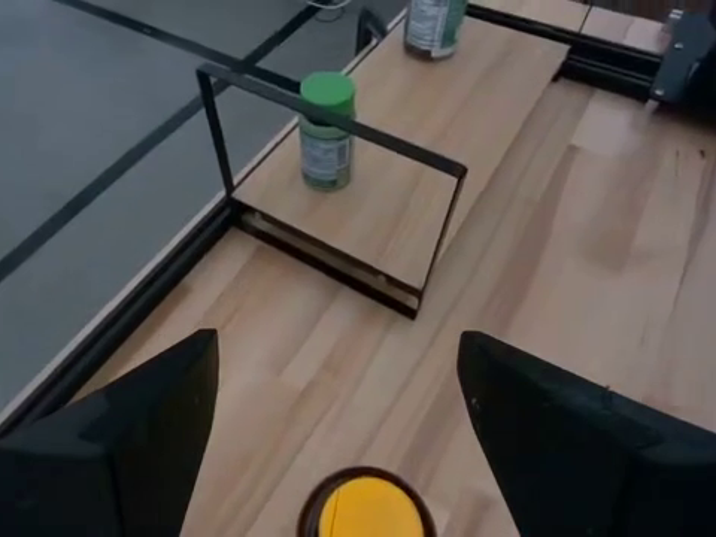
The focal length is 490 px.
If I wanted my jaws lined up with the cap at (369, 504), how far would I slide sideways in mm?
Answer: Right 19 millimeters
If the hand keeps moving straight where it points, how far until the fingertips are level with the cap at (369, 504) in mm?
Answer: Approximately 74 millimeters
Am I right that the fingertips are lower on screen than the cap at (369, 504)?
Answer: No
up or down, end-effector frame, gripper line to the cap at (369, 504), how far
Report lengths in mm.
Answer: Down 119 millimeters
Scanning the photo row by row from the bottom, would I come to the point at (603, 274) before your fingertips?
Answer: No
